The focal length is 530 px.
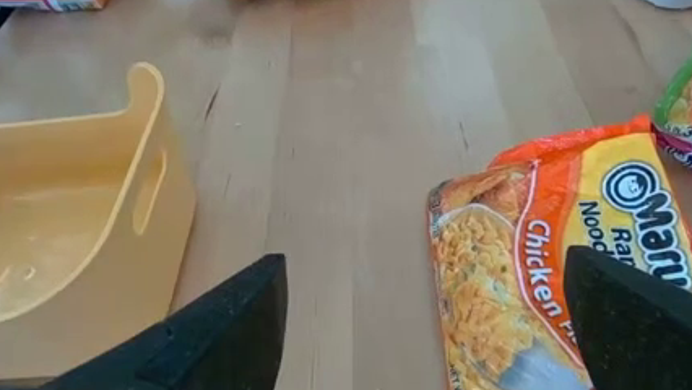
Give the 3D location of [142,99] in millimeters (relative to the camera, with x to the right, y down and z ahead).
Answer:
(-105, -49, 277)

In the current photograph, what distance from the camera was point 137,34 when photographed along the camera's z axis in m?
0.446

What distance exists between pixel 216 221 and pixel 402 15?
0.217m

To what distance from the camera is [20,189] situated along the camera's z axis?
0.329m

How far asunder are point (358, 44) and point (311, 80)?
0.160ft

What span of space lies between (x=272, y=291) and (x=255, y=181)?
0.227 meters

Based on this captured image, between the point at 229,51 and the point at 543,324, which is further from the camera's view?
the point at 229,51

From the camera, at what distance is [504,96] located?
32.7 cm

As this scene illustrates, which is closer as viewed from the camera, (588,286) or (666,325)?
(666,325)

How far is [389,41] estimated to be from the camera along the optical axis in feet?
1.265

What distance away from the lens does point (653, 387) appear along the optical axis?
7.4 cm

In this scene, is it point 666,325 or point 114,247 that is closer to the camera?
point 666,325

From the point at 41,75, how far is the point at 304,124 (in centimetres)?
23.8

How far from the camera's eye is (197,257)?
0.285m

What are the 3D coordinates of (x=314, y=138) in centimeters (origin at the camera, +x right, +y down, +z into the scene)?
(-1.9, -3.5, 33.1)

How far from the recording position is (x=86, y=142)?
0.303m

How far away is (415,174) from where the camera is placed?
0.978 ft

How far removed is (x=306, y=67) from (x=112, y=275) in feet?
0.726

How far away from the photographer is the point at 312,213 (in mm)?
292

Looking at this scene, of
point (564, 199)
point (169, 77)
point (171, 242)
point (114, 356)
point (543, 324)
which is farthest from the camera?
point (169, 77)

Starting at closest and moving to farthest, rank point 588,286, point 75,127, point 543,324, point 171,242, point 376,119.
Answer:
point 588,286 → point 543,324 → point 171,242 → point 75,127 → point 376,119

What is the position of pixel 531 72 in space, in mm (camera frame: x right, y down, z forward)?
(121, -79, 338)

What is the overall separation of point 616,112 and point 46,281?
33.3 cm
